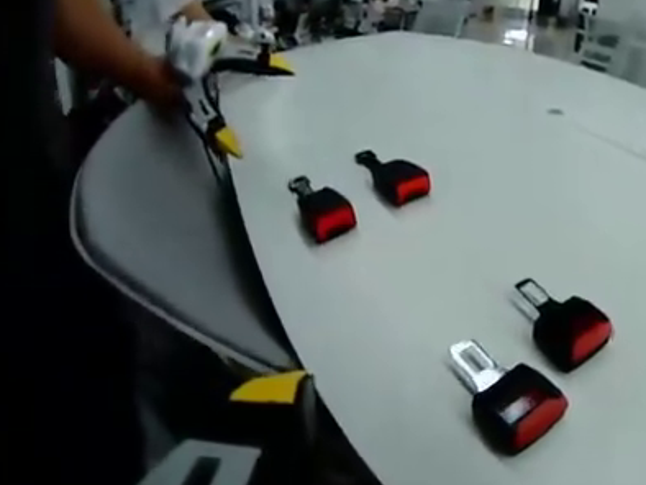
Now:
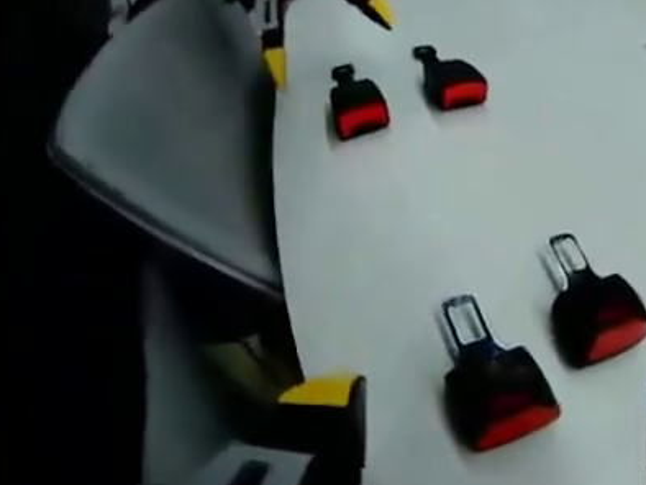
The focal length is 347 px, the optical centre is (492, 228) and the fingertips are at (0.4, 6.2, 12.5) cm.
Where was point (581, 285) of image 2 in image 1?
[549, 312]
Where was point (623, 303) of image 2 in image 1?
[586, 315]
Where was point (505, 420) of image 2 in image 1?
[527, 424]
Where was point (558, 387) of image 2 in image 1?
[560, 387]
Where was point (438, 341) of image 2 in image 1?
[452, 378]
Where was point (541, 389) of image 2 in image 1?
[549, 392]
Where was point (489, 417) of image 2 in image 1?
[513, 425]
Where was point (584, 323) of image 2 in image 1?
[561, 338]
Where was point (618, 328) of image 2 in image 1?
[588, 333]
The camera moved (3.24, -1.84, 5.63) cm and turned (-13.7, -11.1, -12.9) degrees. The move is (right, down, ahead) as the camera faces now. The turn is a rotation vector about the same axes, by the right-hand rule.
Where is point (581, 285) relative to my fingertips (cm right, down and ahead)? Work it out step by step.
In image 1: (549, 312)
Lens distortion: small
Without the rotation = (549, 312) rotated by (13.7, 11.1, 12.9) degrees = (606, 248)
Disparity in y = 248 - 285 = -37 px
Pixels from centre = 248 - 228 = 20 px
Depth = (focal length × move down - pixels from centre × move ahead) / disparity = (347 × (-1.84) - 20 × 5.63) / (-37) = (-638.48 - 112.6) / (-37) = -751.08 / (-37) = 20.3 cm
Right of the camera ≈ 5.3 cm
Down from the camera ≈ 3.5 cm
Offset = (right, down, depth) - fingertips = (5.3, 3.5, 20.3) - (0.4, 6.2, 12.5) = (4.9, -2.7, 7.8) cm
Would closing now pinch that exact spot? no
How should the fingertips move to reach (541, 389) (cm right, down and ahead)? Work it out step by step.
In image 1: (549, 392)
Lens distortion: large, but it has little effect on this depth
Without the rotation = (549, 392) rotated by (13.7, 11.1, 12.9) degrees = (585, 319)
Disparity in y = 319 - 389 = -70 px
Pixels from centre = 319 - 228 = 91 px
Depth = (focal length × move down - pixels from centre × move ahead) / disparity = (347 × (-1.84) - 91 × 5.63) / (-70) = (-638.48 - 512.33) / (-70) = -1150.81 / (-70) = 16.4 cm
Right of the camera ≈ 2.5 cm
Down from the camera ≈ 8.3 cm
Offset = (right, down, depth) - fingertips = (2.5, 8.3, 16.4) - (0.4, 6.2, 12.5) = (2.1, 2.1, 3.9) cm
Would closing now pinch that exact spot? no
